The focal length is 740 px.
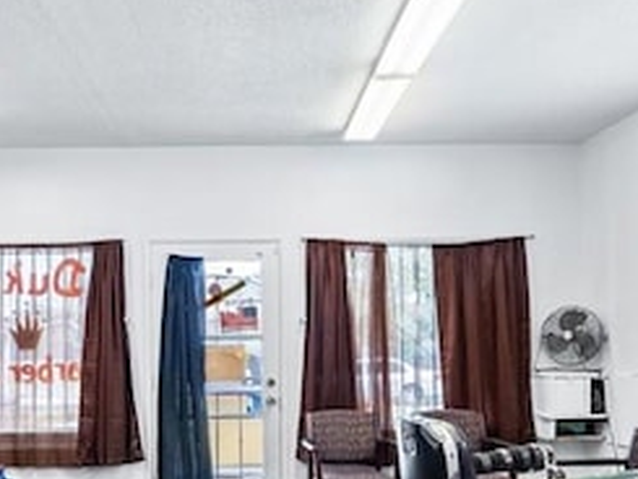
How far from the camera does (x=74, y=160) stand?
5.30 m

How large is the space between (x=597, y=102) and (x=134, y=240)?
3.09 metres

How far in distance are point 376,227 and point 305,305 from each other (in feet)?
2.48

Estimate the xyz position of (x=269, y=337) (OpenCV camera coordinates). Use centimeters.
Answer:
(-37, 71, 526)

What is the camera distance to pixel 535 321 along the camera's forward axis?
5.40m

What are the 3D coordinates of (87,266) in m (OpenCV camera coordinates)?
(-1.65, 0.21, 5.15)

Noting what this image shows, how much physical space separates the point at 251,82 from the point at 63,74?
3.21ft

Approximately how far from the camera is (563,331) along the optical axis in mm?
5199

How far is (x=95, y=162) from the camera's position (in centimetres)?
531

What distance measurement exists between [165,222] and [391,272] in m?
1.65

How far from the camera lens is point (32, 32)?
3.40 metres

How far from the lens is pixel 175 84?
13.5 feet

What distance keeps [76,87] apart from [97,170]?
128 centimetres

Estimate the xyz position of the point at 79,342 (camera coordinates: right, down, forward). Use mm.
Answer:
(-1704, 733, 5058)

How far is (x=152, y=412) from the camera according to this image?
508 cm

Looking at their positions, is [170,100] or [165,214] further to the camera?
[165,214]

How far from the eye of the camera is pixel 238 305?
5.29 m

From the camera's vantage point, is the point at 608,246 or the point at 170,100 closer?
the point at 170,100

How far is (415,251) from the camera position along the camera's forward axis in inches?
213

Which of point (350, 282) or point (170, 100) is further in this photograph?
point (350, 282)

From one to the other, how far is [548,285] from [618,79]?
1.61 meters
